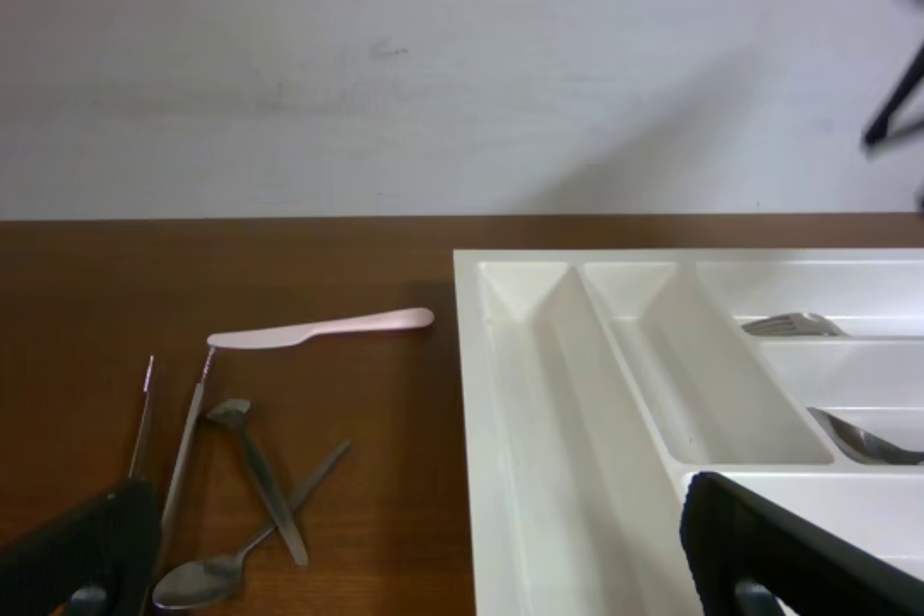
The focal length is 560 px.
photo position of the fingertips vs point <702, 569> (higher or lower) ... higher
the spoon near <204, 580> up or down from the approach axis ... down
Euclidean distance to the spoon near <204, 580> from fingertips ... 22 centimeters
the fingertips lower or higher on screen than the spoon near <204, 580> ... higher
